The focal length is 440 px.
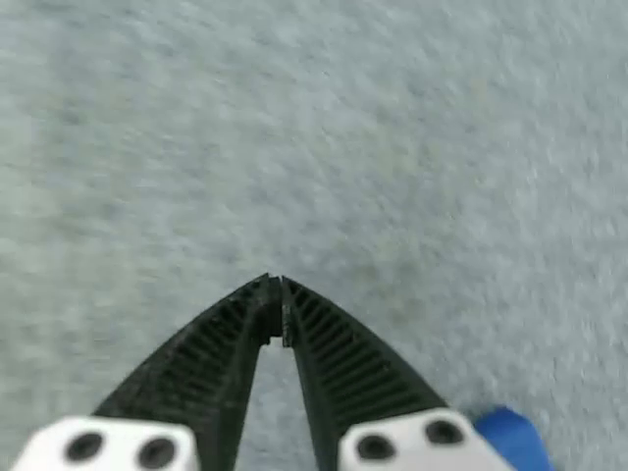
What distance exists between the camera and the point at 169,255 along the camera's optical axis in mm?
201

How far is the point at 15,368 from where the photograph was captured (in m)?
0.179

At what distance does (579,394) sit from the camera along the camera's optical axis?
0.241 m

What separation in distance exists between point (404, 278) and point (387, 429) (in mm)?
156

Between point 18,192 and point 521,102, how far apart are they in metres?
0.267

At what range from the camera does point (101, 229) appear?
7.71 inches

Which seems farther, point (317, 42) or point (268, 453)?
point (317, 42)

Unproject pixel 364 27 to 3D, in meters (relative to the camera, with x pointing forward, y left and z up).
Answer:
(0.247, -0.031, 0.111)

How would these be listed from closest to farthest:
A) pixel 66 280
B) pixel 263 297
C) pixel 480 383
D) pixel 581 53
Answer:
pixel 263 297 → pixel 66 280 → pixel 480 383 → pixel 581 53

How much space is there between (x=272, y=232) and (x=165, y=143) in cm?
6.5

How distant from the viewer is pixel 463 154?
0.249 meters

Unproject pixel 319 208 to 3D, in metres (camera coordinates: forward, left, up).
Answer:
(0.223, -0.006, 0.010)

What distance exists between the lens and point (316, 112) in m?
0.231

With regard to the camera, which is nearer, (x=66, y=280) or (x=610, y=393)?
(x=66, y=280)

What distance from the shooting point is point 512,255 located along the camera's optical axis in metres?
0.246

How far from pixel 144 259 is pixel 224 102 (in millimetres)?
85

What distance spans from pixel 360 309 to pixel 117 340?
0.364 ft

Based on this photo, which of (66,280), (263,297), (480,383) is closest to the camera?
(263,297)

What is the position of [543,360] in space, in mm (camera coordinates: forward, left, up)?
(239, -126, -70)

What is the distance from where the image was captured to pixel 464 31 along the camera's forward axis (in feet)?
0.862

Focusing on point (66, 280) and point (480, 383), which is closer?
point (66, 280)

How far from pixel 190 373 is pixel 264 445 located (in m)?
0.124

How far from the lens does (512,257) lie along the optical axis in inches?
9.66
